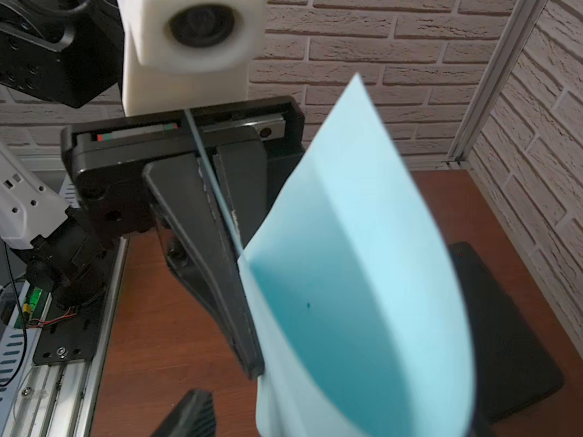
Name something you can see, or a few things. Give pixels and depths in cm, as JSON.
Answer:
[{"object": "black plastic case", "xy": [510, 332], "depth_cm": 48.9}]

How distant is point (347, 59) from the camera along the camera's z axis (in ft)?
2.249

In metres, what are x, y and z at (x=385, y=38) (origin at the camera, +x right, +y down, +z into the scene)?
(0.179, -0.318, 0.662)

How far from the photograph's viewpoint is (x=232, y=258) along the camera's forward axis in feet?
0.480

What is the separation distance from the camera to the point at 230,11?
0.322 ft

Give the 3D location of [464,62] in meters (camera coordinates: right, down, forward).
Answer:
(0.360, -0.302, 0.712)

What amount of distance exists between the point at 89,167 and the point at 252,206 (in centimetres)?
6.5

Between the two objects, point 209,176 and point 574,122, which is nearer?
point 209,176

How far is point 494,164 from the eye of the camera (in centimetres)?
76.6

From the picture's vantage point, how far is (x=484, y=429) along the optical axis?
7.5 centimetres

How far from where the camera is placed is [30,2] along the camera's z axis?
22.2cm

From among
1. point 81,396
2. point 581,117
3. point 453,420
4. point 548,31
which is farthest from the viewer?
point 548,31

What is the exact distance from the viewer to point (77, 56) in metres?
0.229

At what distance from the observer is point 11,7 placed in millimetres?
223

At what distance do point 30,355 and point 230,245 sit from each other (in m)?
0.519

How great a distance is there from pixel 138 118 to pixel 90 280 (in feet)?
1.504

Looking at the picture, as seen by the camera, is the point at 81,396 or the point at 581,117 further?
the point at 581,117

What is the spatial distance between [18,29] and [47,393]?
43.6cm
